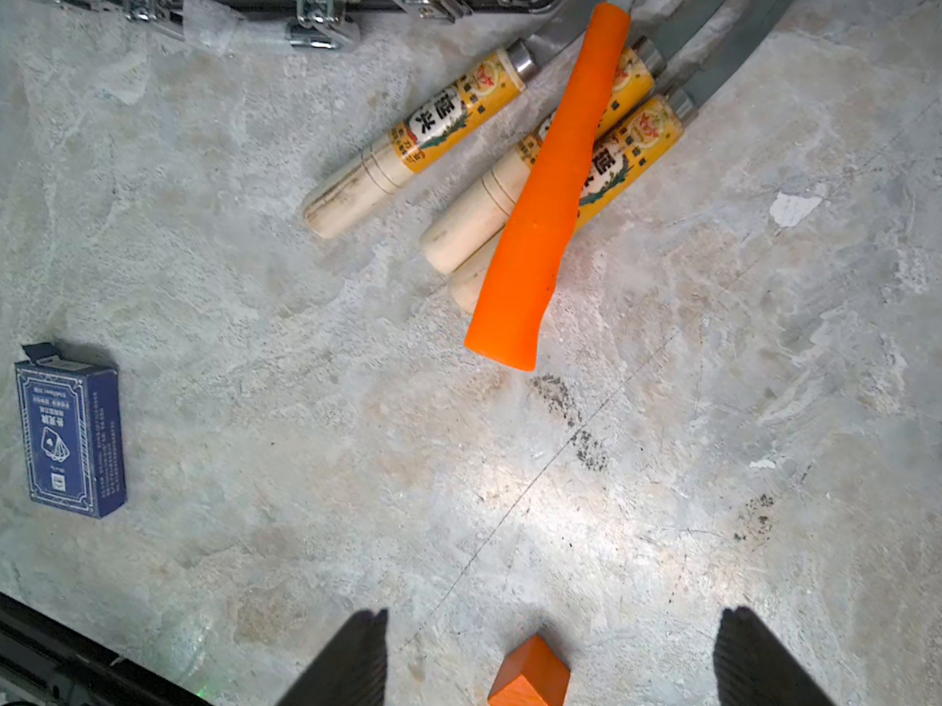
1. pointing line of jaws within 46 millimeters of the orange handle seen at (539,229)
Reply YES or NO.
YES
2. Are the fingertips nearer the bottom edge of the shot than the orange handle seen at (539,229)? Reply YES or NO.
YES.
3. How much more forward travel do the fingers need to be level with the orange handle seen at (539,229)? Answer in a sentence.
Looking down the gripper's axis, the fingertips are behind the orange handle seen at (539,229) by 15.8 centimeters.
